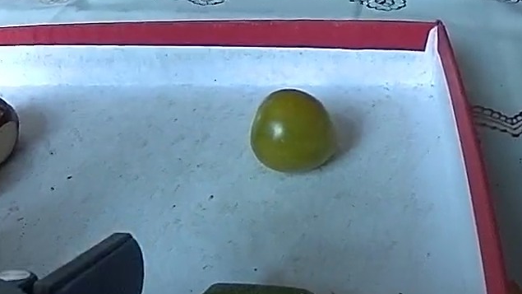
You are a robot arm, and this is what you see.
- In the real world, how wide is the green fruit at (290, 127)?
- 3 centimetres wide.
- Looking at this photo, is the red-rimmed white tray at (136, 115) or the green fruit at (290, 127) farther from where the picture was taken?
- Probably the red-rimmed white tray.
